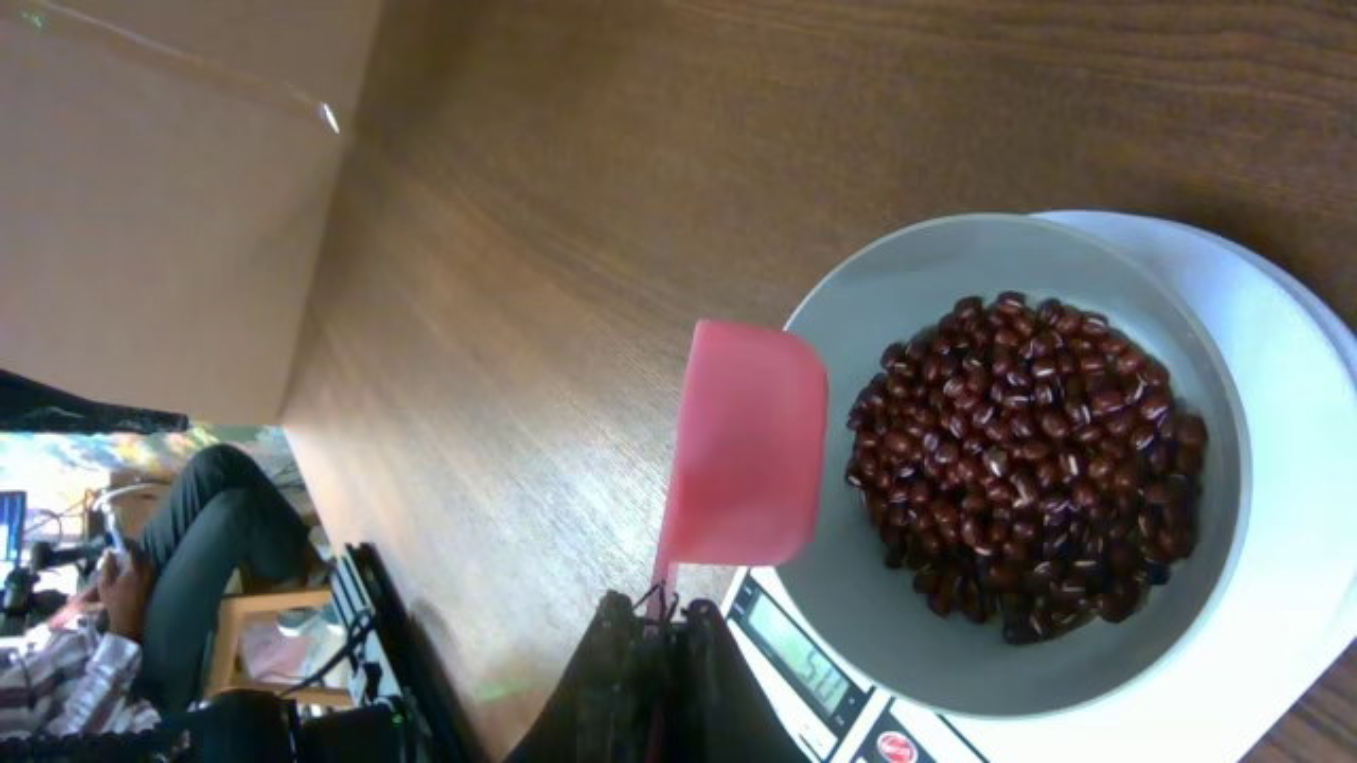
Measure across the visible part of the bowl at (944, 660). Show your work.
Actual size ≈ 11.4 cm
Edges: (1004, 718), (1026, 218)
Apparent size = √((1026 - 1004)² + (718 - 218)²) = 500 px
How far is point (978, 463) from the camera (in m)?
0.19
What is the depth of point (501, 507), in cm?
47.4
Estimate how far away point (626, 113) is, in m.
0.42
